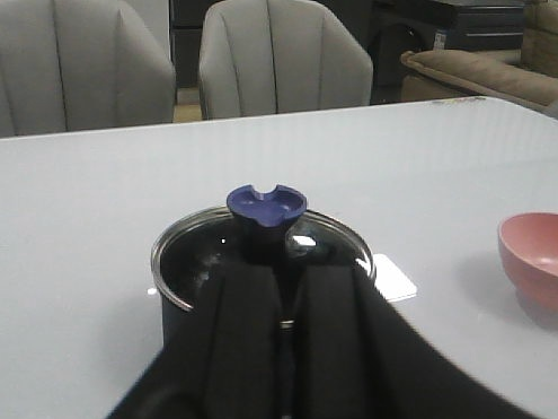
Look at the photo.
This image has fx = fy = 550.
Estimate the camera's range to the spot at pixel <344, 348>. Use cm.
9.2
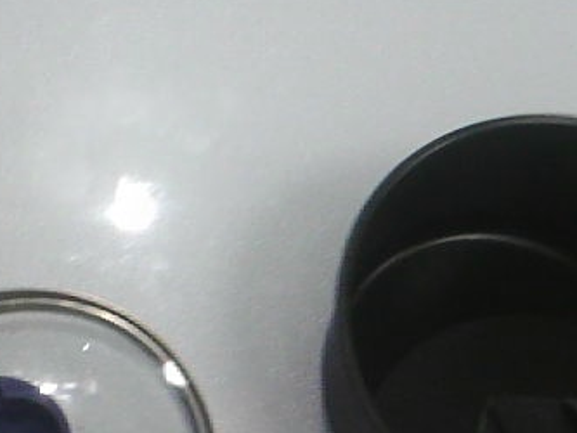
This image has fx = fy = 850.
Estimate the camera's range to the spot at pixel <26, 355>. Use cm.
37.2
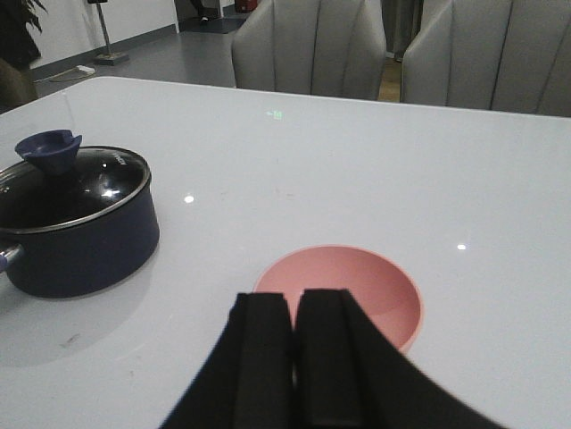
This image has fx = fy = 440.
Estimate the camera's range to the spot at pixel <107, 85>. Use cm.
104.9
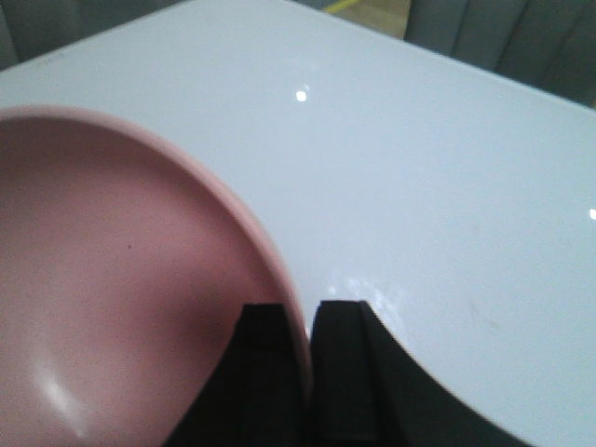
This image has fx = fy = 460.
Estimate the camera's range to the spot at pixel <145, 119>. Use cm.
57.6
